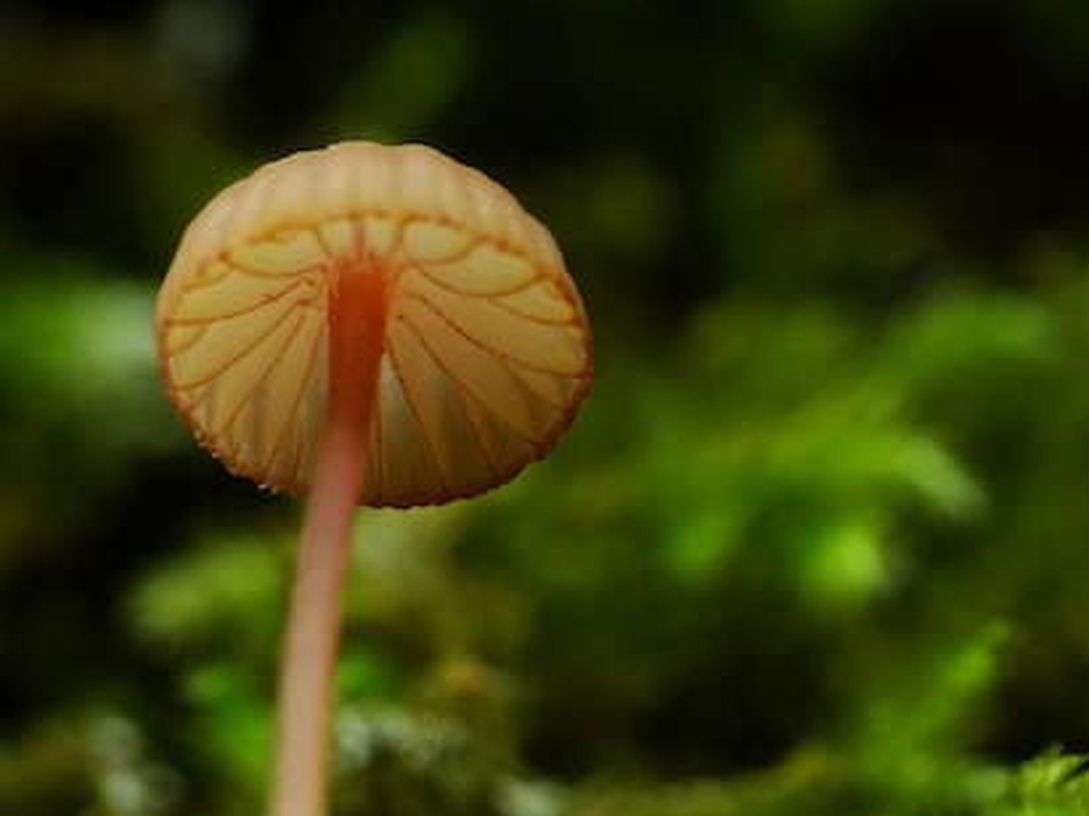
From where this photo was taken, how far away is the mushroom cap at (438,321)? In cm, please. 7.5 cm
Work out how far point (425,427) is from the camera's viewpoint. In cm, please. 7.6 cm
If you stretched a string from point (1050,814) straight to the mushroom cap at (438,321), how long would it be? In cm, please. 2.1 cm
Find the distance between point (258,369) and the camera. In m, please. 0.075 m
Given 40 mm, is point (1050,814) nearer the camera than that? no
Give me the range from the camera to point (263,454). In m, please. 0.076 m
